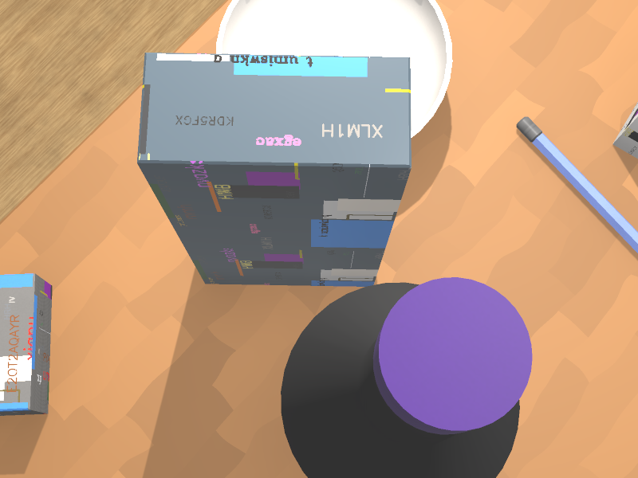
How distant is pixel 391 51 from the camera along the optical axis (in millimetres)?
515

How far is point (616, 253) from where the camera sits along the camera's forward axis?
0.493m

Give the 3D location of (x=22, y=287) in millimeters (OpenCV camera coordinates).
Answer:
(-148, 24, 452)

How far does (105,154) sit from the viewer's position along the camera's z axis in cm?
50.5

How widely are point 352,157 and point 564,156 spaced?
0.236 m

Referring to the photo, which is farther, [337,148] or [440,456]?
[337,148]

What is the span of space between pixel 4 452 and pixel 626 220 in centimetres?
34.9

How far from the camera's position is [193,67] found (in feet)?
1.000

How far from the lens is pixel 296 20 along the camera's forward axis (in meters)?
0.517

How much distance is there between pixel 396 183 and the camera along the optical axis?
314 millimetres

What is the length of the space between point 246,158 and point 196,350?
20.4cm

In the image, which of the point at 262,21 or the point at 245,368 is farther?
the point at 262,21

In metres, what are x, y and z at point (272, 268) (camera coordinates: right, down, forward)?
(-0.023, 0.015, 0.447)

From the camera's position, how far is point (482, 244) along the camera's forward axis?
493 mm

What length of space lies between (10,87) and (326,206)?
128.6cm

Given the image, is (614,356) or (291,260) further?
(614,356)

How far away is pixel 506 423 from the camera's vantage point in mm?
272
